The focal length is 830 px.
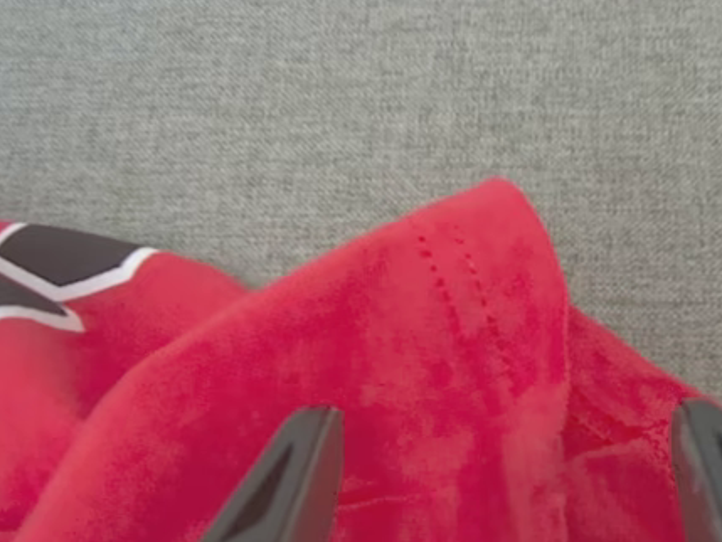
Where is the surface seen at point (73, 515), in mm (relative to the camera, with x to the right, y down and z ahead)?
(-38, 33, 115)

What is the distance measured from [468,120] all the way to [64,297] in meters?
0.077

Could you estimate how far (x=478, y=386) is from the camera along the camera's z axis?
11.3 centimetres

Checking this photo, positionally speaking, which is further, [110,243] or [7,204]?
[7,204]

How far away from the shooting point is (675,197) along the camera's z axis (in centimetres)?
14.3

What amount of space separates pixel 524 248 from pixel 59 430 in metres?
0.074

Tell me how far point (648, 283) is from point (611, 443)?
0.037 m

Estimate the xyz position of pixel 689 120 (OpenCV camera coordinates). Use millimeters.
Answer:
(60, -28, 148)

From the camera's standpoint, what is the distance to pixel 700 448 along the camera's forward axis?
0.090 m

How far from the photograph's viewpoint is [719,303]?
0.133 meters

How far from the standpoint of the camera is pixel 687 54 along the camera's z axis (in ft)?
0.504

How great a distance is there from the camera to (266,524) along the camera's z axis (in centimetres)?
8.7

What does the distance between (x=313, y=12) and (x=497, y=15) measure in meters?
0.038

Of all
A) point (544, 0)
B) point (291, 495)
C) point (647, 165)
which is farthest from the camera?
point (544, 0)

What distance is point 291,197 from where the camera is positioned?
16.5cm

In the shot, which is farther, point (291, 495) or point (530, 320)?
point (530, 320)

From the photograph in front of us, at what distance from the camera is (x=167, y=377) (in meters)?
0.116

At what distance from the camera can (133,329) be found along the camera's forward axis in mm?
147

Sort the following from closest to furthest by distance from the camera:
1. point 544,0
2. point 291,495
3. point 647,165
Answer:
point 291,495 < point 647,165 < point 544,0

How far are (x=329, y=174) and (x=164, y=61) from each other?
4.7 cm

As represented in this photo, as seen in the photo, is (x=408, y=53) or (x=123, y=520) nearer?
(x=123, y=520)

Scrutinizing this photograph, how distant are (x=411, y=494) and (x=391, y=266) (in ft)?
0.105

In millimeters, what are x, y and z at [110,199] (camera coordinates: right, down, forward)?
(-47, -13, 176)
